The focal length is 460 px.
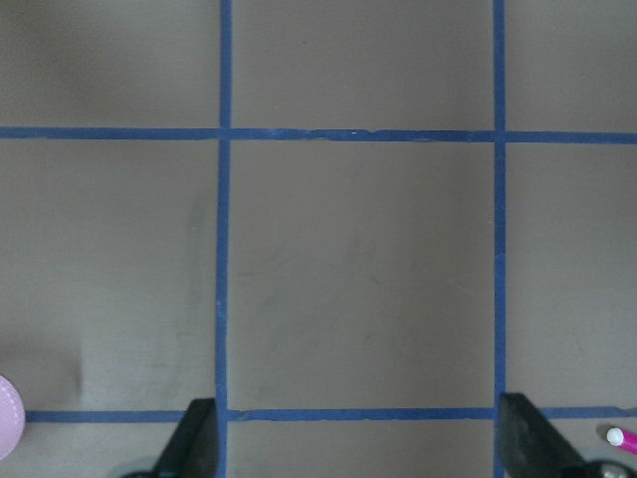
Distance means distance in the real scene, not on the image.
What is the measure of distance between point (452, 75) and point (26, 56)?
36.2cm

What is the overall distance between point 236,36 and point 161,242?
186 mm

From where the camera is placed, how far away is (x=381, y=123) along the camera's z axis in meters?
0.396

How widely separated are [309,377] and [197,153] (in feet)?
0.695

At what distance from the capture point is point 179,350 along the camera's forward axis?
1.279 feet

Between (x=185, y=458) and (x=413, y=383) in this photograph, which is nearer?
(x=185, y=458)

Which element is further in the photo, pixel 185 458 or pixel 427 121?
pixel 427 121

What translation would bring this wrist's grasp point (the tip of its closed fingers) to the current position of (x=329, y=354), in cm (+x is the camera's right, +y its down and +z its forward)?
(-0.4, 4.0, 23.3)

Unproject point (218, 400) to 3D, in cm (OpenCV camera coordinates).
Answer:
(-8.6, 13.6, 39.0)

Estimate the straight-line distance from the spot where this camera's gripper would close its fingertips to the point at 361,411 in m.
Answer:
0.251

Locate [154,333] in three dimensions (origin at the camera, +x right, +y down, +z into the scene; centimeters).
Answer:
(-13.9, 7.9, 38.9)

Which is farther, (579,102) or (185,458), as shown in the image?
(579,102)

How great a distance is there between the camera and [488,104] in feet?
1.306

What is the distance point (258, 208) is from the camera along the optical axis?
1.287 ft

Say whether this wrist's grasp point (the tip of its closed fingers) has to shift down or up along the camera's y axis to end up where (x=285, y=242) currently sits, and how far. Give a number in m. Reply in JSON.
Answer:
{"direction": "up", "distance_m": 0.055}

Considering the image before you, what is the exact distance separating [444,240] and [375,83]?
147 millimetres

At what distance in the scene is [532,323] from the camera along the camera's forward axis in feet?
1.306

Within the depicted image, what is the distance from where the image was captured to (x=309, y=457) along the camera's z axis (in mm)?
392

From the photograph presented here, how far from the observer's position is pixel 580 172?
400 mm

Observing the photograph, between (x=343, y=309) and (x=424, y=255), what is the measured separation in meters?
0.083

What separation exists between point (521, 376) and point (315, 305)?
0.188 metres

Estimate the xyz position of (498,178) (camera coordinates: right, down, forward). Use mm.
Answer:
(153, -52, 398)

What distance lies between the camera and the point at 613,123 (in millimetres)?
401

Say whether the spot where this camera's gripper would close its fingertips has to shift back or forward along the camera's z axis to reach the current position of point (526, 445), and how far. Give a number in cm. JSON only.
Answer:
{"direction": "back", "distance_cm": 3.6}

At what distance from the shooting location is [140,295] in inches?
15.32
